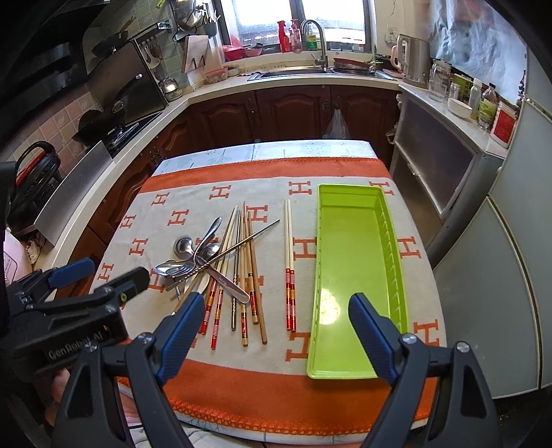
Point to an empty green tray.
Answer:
(348, 276)

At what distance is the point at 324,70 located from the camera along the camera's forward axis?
38.60 inches

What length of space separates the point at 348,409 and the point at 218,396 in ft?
0.54

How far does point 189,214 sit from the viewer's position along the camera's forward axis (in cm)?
42.2

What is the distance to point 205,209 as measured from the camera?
423 millimetres

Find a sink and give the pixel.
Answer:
[311,72]

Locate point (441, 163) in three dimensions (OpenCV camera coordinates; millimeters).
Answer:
(607, -276, 567)

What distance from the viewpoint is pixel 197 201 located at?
1.462 feet

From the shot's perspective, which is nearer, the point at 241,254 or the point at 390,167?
the point at 241,254

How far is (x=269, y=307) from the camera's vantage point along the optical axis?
284 millimetres

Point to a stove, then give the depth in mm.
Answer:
(115,133), 652 mm

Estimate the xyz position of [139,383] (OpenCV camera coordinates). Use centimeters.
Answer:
(-4.9, 5.2, 4.9)

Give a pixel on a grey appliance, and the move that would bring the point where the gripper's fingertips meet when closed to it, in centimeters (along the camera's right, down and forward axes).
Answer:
[438,162], offset (60.8, -32.0, 45.3)

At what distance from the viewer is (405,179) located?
0.91 m

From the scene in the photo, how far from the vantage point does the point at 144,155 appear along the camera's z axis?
0.62m

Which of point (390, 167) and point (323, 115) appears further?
point (390, 167)

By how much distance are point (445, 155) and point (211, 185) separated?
77.9 centimetres

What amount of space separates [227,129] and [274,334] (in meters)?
1.06

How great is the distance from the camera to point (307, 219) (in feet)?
1.22

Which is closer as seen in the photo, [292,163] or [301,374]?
[301,374]

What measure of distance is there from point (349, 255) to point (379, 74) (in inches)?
46.61
